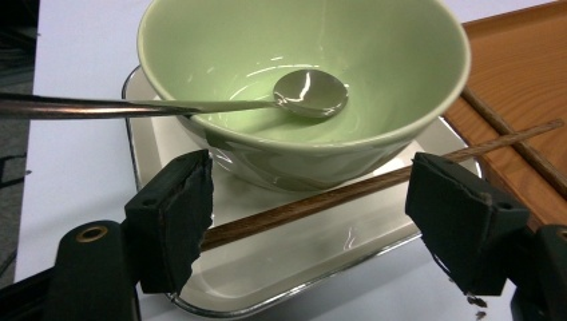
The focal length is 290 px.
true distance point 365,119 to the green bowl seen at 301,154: 8.7 centimetres
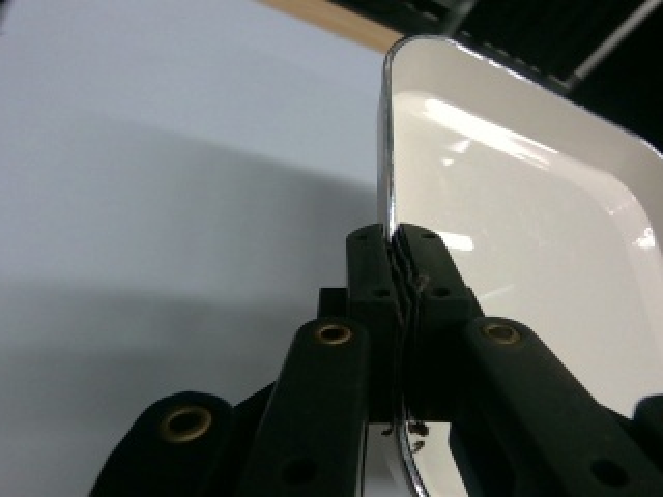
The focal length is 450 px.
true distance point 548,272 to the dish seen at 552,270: 0.3 centimetres
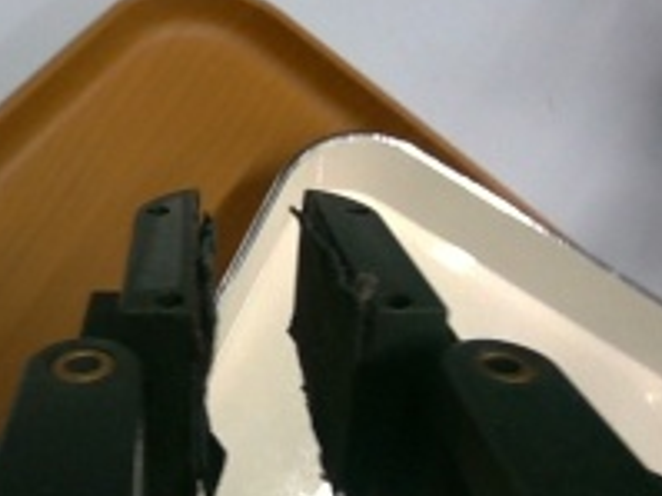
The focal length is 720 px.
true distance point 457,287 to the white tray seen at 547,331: 2.8 centimetres
